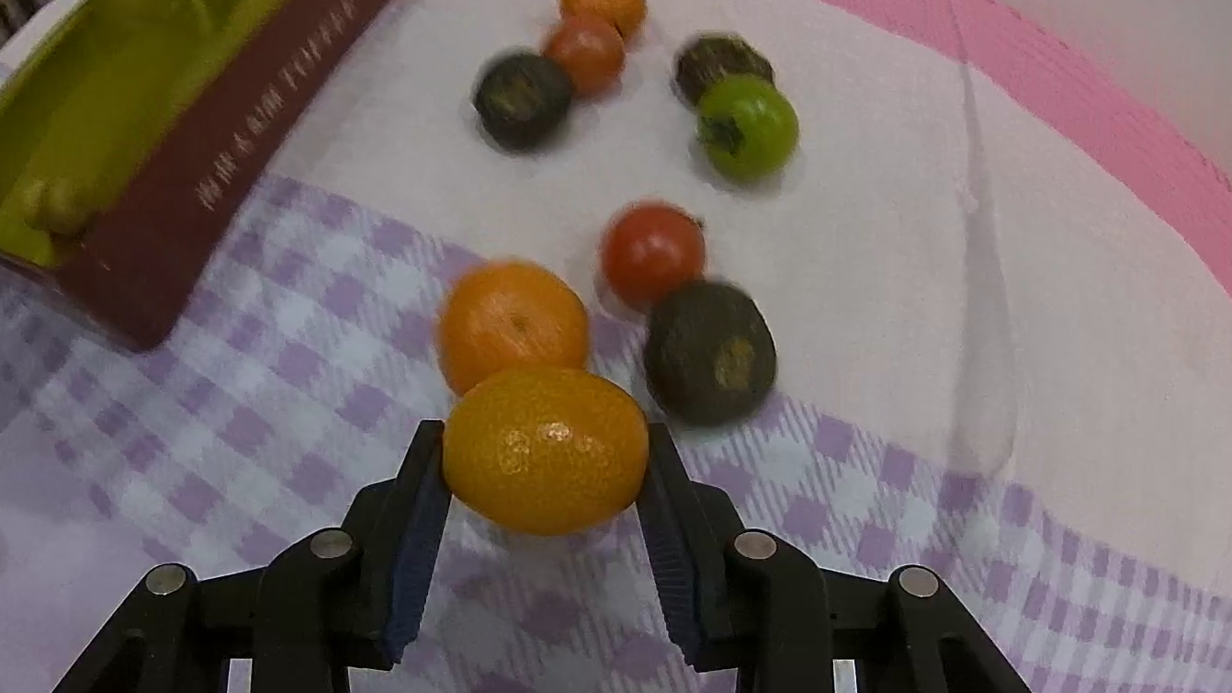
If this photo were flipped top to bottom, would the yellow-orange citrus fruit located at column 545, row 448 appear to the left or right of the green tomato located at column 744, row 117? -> left
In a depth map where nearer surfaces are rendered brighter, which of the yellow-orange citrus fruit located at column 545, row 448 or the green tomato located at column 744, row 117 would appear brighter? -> the yellow-orange citrus fruit
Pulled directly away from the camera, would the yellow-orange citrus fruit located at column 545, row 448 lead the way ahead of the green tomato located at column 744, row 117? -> no
